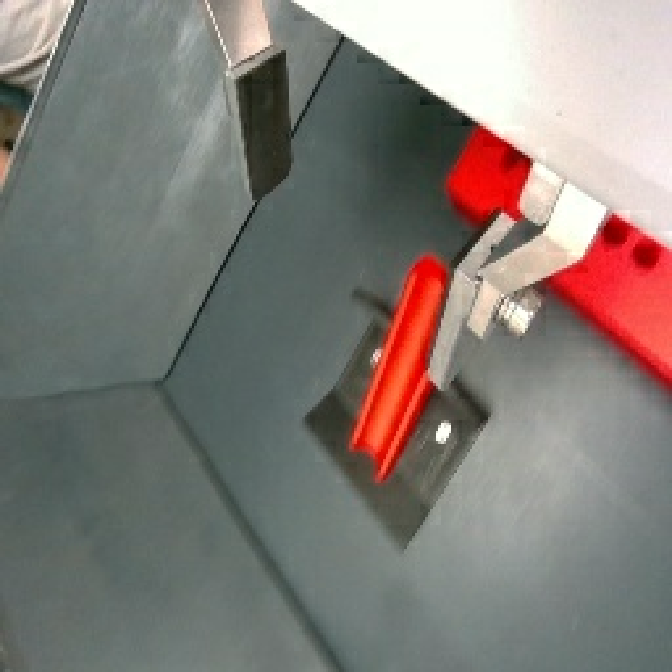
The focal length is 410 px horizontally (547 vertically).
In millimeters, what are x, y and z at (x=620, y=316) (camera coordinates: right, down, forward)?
(192, -10, 266)

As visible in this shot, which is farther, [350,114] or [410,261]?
[350,114]

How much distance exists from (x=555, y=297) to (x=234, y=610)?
0.35m

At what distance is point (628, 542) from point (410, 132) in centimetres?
30.7

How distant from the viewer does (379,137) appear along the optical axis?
0.40m

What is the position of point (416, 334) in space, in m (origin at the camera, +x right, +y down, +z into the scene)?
(0.061, -0.001, 0.287)

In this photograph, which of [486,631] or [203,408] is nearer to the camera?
[486,631]

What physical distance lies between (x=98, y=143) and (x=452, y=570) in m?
0.45

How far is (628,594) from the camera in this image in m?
0.29

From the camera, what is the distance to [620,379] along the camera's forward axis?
30.5 centimetres

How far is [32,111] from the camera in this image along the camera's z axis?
0.38 m

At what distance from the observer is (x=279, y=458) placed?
422 mm

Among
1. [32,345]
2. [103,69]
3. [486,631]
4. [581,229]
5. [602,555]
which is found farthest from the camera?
[32,345]

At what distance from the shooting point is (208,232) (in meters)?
0.45

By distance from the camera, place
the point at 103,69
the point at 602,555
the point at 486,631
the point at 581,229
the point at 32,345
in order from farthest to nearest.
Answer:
the point at 32,345, the point at 103,69, the point at 486,631, the point at 602,555, the point at 581,229

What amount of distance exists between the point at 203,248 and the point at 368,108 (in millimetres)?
207

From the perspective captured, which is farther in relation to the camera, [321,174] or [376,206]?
[321,174]

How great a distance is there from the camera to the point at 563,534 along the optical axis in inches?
12.38

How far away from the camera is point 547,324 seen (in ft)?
1.07

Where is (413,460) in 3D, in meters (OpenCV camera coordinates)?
(0.074, 0.082, 0.359)

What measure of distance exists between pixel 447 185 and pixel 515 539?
220mm

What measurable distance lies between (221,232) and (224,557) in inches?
10.07

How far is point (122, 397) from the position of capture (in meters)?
0.48
